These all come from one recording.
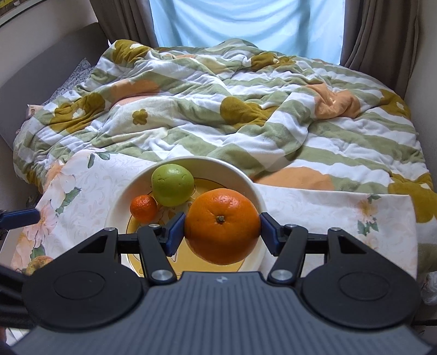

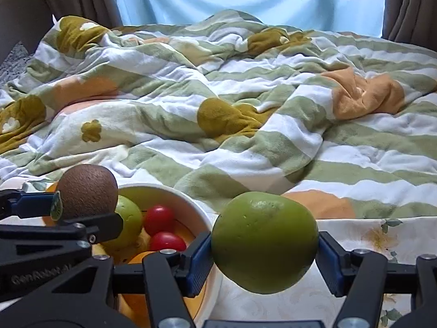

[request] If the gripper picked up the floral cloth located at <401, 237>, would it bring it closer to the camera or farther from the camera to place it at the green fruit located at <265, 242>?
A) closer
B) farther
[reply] A) closer
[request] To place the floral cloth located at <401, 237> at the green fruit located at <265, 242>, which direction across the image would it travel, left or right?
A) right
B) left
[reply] B) left
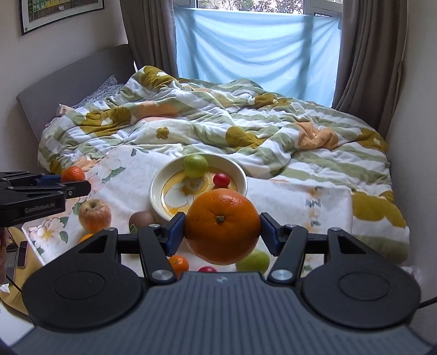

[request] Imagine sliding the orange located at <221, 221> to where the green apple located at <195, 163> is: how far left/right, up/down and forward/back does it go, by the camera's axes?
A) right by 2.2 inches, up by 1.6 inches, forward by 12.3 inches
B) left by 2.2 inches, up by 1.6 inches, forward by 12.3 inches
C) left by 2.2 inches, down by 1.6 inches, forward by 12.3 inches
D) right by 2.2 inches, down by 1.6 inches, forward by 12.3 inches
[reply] B) left by 2.2 inches, up by 1.6 inches, forward by 12.3 inches
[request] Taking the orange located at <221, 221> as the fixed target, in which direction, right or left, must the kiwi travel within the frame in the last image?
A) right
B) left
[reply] A) right
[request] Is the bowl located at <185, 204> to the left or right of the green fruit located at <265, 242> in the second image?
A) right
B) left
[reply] B) left
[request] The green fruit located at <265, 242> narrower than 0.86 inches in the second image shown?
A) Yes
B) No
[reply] B) No
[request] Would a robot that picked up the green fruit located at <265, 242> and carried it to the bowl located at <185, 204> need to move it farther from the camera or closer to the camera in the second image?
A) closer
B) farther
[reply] B) farther
